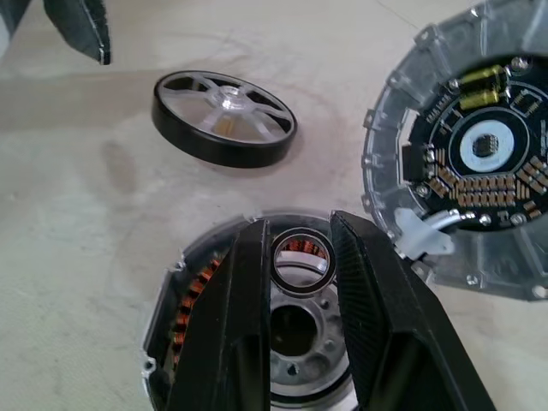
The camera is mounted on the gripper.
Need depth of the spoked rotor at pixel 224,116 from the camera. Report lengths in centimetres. Close to 18.4 centimeters.
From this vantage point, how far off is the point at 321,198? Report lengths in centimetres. It's roughly 17.7 centimeters from the lens.
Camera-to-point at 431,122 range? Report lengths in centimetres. Roughly 11.5 centimeters.
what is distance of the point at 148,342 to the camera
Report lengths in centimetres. Roughly 10.1 centimeters from the viewpoint.
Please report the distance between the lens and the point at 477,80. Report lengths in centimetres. Around 10.2 centimeters.
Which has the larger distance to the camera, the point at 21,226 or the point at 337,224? I think the point at 21,226.
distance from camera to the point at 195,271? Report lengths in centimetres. I'd estimate 12.2 centimeters.
